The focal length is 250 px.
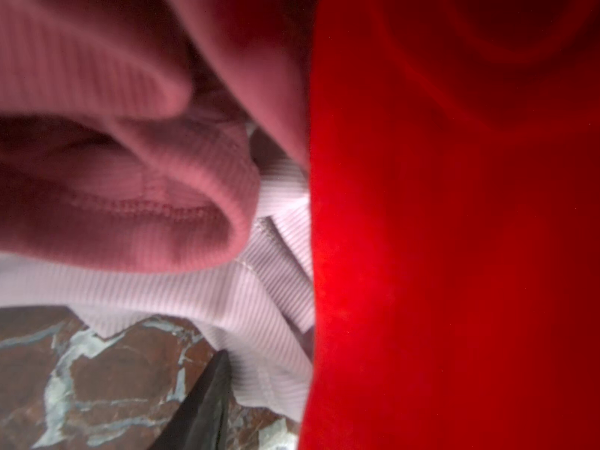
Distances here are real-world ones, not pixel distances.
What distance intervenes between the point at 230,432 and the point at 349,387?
0.079 metres

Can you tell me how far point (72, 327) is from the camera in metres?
0.085

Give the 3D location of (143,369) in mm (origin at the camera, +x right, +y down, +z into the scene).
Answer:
(-58, 50, 90)

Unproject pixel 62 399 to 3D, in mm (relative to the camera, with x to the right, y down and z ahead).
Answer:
(-81, 56, 82)

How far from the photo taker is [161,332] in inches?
3.65

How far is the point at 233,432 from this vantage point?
96mm

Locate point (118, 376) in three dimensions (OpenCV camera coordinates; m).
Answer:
(-0.066, 0.051, 0.087)

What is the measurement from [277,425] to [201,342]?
0.144 ft

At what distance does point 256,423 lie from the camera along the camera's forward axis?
0.325 feet

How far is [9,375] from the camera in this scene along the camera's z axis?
78mm

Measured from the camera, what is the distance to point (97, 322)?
0.271 ft

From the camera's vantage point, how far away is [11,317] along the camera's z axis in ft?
0.263

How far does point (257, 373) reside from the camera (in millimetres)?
87

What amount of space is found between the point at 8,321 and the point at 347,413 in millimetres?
113

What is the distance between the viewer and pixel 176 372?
9.3cm
